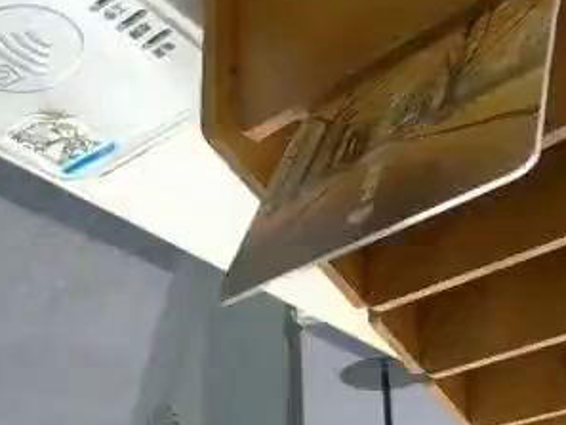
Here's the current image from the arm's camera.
How far apart are the point at <467, 351> and the point at <490, 315> in real space, point to point? Measure in cm. Digits only.
Answer: 1.0
Which sits in front relative to the camera, the point at <490, 315> or the point at <387, 208>?
Answer: point at <387, 208>
i need the depth for the point at <241, 92>
Measure in cm. Digits only.
Answer: 17.9
Can you tell how far the point at <425, 178> is from the camera? Measure in cm. Digits only.
Answer: 11.2
Calculate the distance from the point at <241, 92> to the point at <404, 212>. Measure in cm. Digits only.
Answer: 7.9
